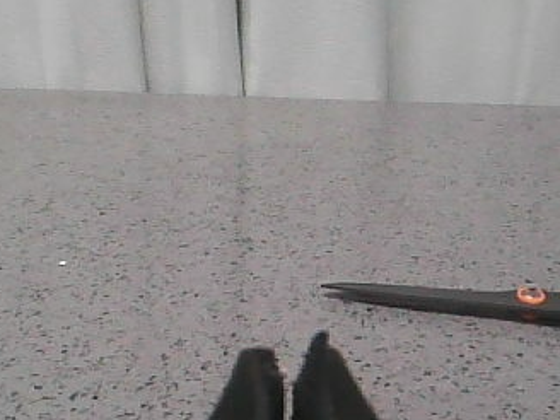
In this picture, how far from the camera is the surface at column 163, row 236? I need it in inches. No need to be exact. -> 15 in
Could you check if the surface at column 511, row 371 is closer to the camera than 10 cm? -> Nope
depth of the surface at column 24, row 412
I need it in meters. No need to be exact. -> 0.27 m
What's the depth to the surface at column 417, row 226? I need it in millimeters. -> 405 mm
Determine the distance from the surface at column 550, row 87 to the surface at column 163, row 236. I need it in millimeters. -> 328 mm
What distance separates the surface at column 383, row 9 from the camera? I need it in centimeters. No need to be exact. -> 58 cm
